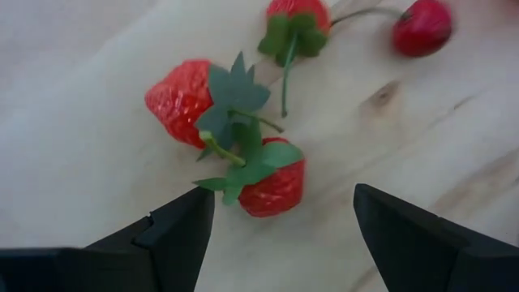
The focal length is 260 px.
<question>How far forward until the jaws are level with the red cherry @ <422, 29>? Measure in cm.</question>
<answer>That'd be 1.9 centimeters.</answer>
<question>Up or down, going by the wrist camera, to point the end effector at the red cherry @ <422, 29>?</question>
<answer>Up from the camera's view.</answer>
<question>Estimate the left/right move needed to align the gripper with the red cherry @ <422, 29>. Measure in cm.</question>
<answer>Probably 5.5 centimeters to the right.</answer>
<question>how far sideways is the red strawberry @ <268, 198> from the tool tip
Measure in cm.</question>
<answer>Something like 0.8 centimeters to the left.</answer>
<question>How far into the scene is the red strawberry @ <268, 198>, counting from the camera? Measure in cm.</question>
<answer>The camera is 9.6 centimeters from the red strawberry @ <268, 198>.</answer>
